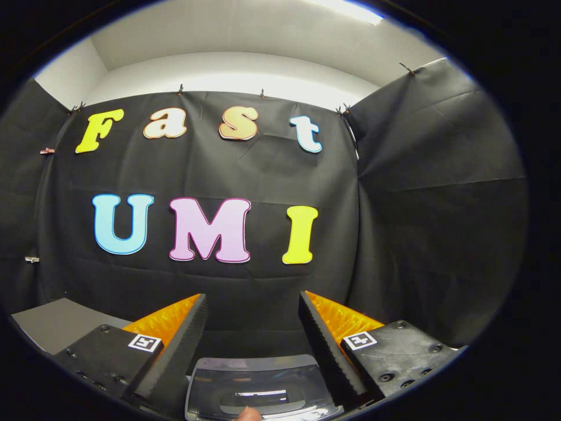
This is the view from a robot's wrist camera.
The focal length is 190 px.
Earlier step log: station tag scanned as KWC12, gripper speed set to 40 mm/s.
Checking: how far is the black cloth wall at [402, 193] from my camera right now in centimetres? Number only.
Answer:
75.7
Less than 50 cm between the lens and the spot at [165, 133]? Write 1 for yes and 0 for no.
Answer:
0
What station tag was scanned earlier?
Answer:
KWC12
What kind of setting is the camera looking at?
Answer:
An indoor area enclosed by black curtains, with colourful cut-out letters on the back one.
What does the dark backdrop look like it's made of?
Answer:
Black fabric
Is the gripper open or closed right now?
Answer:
Open
